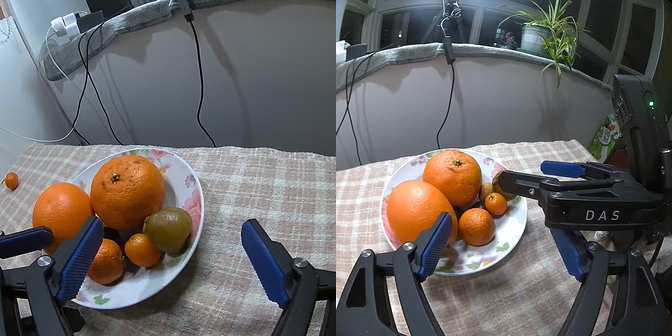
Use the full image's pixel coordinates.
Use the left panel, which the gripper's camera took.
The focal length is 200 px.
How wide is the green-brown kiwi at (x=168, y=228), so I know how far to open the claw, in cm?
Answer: 3.4 cm.
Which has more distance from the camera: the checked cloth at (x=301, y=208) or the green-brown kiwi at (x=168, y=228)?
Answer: The checked cloth.
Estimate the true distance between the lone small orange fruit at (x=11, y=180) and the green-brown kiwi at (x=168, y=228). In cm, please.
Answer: 40.3 cm.
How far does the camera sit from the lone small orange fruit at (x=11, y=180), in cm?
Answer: 34.3 cm.
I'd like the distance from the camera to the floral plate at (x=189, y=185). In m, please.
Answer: 0.182 m.
